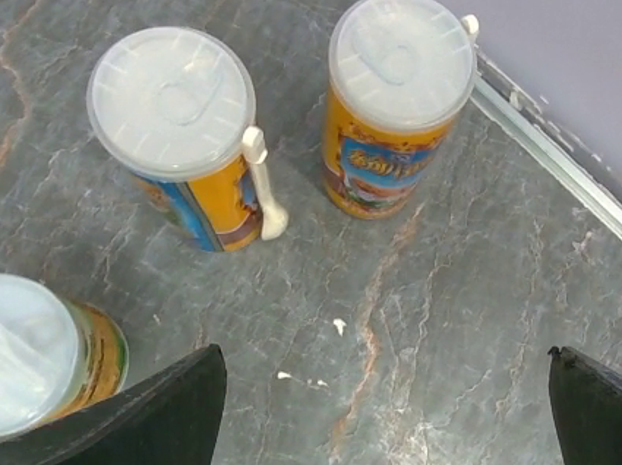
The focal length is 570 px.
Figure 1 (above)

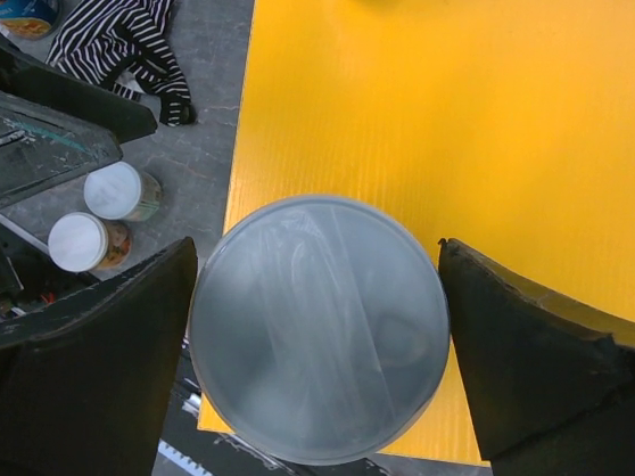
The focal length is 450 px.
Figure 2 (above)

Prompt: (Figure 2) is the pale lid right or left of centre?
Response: left

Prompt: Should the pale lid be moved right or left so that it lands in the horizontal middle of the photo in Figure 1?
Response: right

